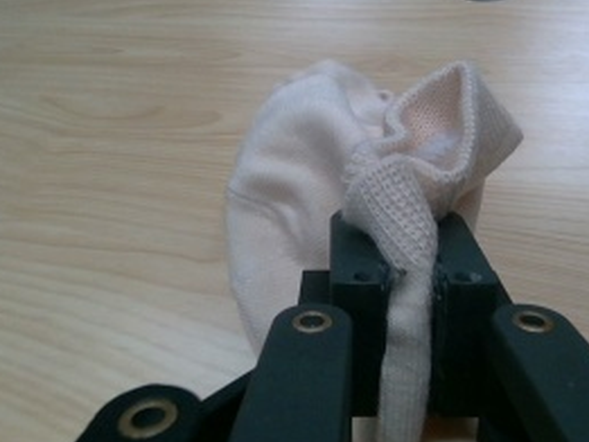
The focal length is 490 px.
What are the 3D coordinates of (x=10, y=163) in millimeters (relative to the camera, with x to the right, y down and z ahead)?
(-166, -34, 309)

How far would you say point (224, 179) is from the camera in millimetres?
256

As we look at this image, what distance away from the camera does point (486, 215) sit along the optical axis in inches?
7.97

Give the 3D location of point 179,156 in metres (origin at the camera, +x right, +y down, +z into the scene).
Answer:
(-0.062, -0.035, 0.276)

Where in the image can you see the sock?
(328, 174)

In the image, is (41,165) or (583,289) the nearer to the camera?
(583,289)

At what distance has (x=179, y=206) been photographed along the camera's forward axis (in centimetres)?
25.1

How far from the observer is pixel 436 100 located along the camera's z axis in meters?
0.108

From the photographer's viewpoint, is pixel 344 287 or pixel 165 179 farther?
pixel 165 179

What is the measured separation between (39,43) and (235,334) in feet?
1.092

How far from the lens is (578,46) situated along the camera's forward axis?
261mm

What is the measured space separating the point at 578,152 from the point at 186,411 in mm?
217

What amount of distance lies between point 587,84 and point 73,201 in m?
0.277

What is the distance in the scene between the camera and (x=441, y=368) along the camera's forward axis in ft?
0.251

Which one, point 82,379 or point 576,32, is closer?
point 82,379

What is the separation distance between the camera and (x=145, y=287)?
22.3 cm

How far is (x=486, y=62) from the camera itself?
0.270 m

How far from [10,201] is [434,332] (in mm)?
272
